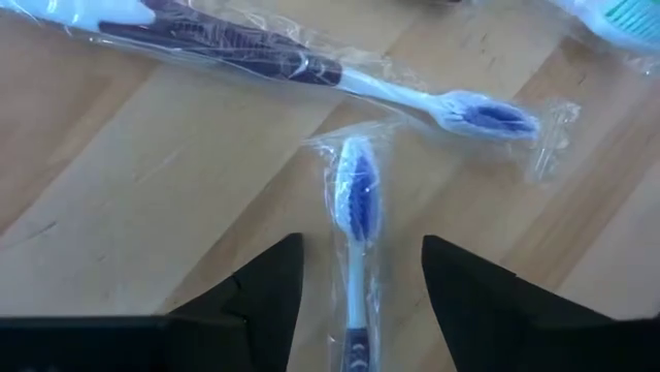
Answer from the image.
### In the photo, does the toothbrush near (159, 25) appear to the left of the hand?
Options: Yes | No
Yes

